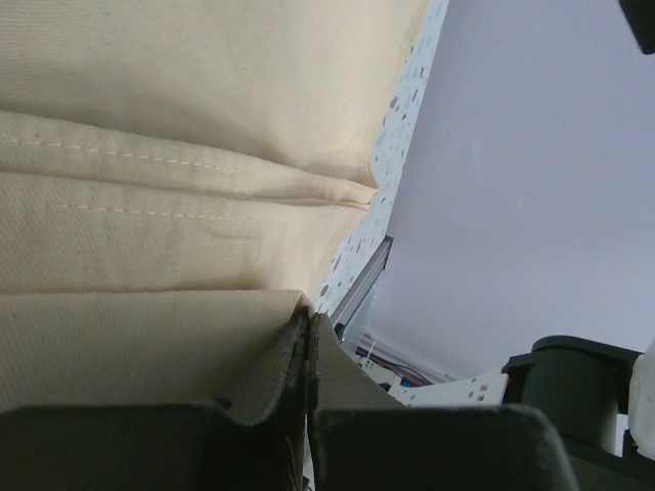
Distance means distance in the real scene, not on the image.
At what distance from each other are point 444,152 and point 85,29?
52.7 centimetres

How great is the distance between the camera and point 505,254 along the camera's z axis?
628mm

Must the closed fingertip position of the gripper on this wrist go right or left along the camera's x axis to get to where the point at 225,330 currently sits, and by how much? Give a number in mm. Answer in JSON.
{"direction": "left", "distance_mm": 21}

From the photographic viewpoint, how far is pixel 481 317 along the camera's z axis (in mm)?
732

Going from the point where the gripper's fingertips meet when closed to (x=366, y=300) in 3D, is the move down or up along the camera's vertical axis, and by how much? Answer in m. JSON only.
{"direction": "down", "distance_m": 0.071}

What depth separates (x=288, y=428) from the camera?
73 mm

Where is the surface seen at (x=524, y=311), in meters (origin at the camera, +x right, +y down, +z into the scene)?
(0.325, 0.107, 0.677)

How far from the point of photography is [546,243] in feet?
1.918

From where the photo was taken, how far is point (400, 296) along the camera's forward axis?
79.7 cm

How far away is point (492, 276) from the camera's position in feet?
2.186

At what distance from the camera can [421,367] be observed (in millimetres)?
883

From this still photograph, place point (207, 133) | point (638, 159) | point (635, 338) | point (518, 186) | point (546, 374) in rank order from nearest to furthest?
point (207, 133), point (546, 374), point (638, 159), point (518, 186), point (635, 338)

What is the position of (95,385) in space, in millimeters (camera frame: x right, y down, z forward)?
(-51, 29, 85)

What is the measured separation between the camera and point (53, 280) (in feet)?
0.250

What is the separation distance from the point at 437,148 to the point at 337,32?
0.377 meters

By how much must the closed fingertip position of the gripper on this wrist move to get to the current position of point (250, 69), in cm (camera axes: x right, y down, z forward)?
(-2.6, -9.8, 1.5)

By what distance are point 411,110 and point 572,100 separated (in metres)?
0.185

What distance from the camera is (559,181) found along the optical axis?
522mm

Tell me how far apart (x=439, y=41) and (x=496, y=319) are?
476 millimetres

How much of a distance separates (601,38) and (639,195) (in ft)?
0.648

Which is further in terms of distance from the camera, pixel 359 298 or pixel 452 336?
pixel 452 336

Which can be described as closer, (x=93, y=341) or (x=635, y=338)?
(x=93, y=341)

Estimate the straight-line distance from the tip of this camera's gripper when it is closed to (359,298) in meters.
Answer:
0.525

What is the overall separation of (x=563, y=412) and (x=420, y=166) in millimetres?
408

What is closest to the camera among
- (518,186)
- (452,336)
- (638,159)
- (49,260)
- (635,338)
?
(49,260)

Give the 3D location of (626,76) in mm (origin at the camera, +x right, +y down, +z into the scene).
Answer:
(315, -186, 425)

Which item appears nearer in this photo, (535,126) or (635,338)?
(535,126)
